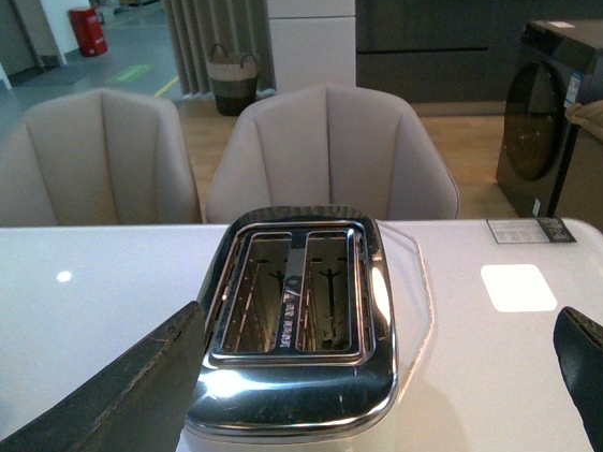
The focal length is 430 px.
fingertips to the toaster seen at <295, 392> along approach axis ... 100 mm
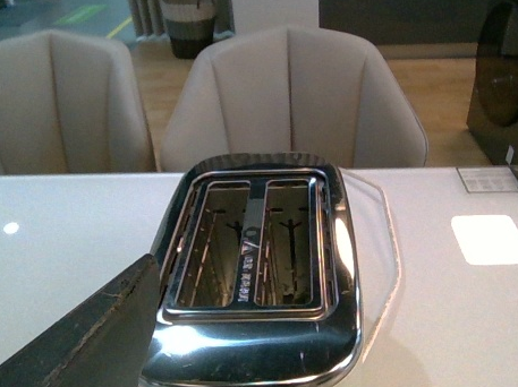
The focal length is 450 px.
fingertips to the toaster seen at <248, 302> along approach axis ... 136 mm
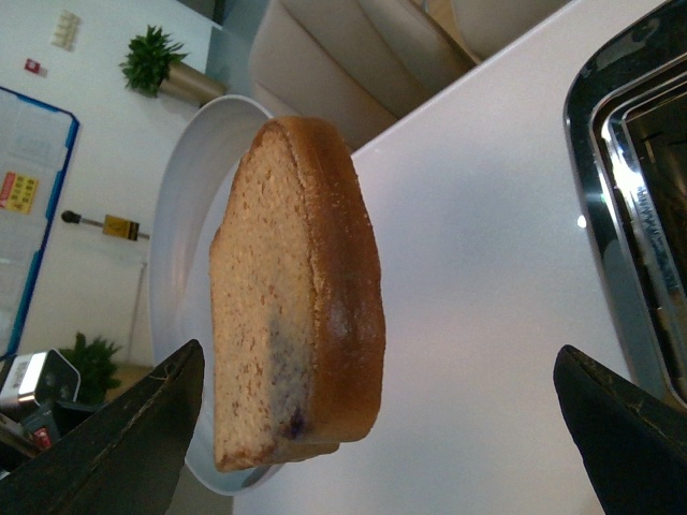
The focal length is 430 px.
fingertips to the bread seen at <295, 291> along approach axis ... 15 mm
